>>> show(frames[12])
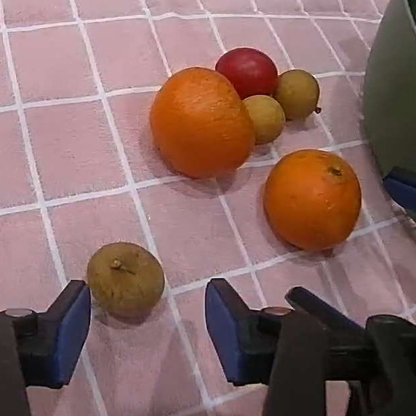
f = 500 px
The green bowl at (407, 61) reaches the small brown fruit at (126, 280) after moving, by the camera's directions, 12.3 centimeters to the left, 8.6 centimeters down and 3.3 centimeters back.
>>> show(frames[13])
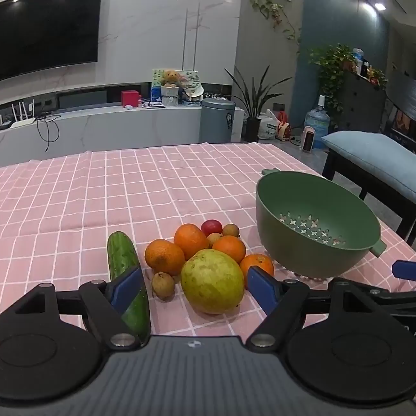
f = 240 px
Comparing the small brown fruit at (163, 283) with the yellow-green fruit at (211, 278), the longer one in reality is the yellow-green fruit.
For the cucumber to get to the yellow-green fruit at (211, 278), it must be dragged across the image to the right.
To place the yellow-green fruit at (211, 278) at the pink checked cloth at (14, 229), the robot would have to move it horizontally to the left in the image.
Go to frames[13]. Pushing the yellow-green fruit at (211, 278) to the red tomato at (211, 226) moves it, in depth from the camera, farther
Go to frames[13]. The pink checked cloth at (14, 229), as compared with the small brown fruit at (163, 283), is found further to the left in the image.
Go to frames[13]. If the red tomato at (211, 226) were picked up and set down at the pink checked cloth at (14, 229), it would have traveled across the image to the left.
